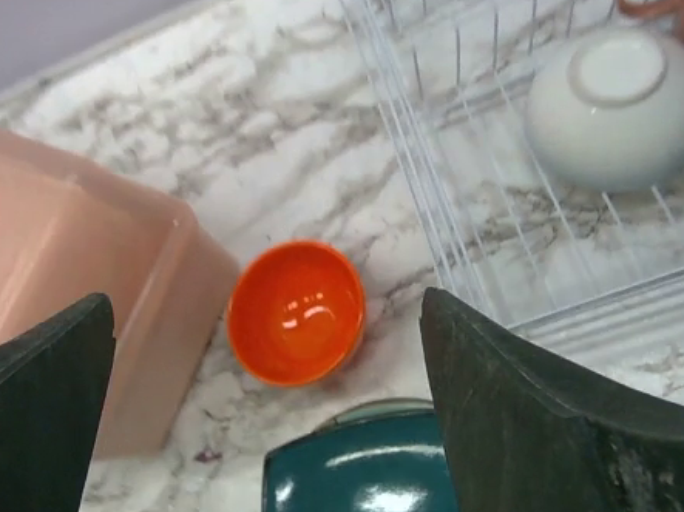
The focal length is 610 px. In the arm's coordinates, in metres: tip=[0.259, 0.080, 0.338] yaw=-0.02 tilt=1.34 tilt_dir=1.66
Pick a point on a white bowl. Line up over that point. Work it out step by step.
White bowl: pixel (618, 108)
Going straight down, the gripper lands at: (486, 439)
Offset right in the image ≈ 0.121 m
Offset up in the image ≈ 0.180 m
Image right, in the arm's axes = (cos(yaw), sin(yaw)) = (cos(-0.02), sin(-0.02)) = (1.000, -0.020)
Image up, in the arm's axes = (-sin(yaw), cos(yaw)) = (0.020, 1.000)
Move = offset right × image right + offset up × image up = 0.121 × (1.000, -0.020) + 0.180 × (0.020, 1.000) = (0.125, 0.178) m
Goal = tip + move = (0.259, 0.080) + (0.125, 0.178) = (0.384, 0.258) m
Length of the move = √(0.125² + 0.178²) = 0.218 m
Lined up to begin with (within 0.02 m)? 0.218 ≥ 0.02, so no
